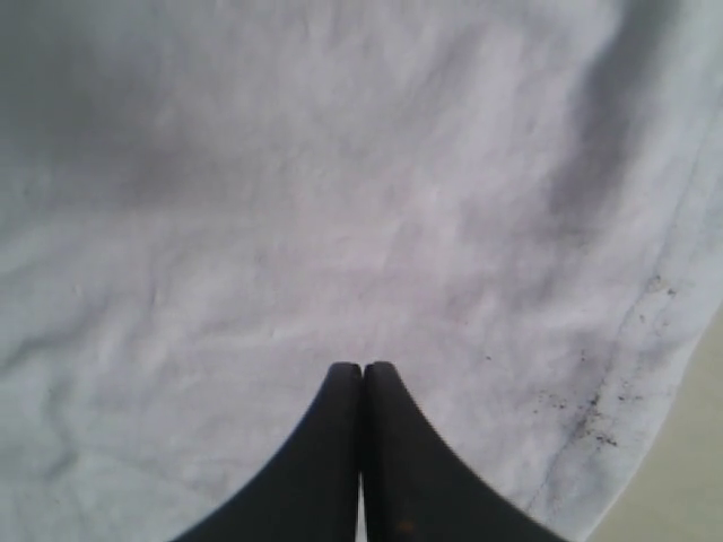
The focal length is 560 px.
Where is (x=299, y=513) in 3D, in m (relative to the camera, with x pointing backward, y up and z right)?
(-0.065, -0.031, -0.007)

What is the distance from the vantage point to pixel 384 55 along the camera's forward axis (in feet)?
0.511

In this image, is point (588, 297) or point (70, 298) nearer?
point (588, 297)

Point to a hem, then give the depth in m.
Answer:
(633, 340), 0.164 m

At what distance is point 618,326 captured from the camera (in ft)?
0.539

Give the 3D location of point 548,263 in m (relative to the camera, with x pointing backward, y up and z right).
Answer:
(-0.163, -0.005, 0.055)

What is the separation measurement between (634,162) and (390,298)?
0.263ft

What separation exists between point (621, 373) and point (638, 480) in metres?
0.038

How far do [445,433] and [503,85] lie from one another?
114 mm

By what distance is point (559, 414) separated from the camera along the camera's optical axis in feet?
0.582

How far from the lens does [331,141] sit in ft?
0.551

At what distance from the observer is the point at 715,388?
162 mm

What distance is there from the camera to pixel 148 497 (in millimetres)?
233

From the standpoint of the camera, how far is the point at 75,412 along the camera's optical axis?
0.227 meters

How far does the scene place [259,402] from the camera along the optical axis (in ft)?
0.674

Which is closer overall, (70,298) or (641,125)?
(641,125)

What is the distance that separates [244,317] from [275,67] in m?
0.085
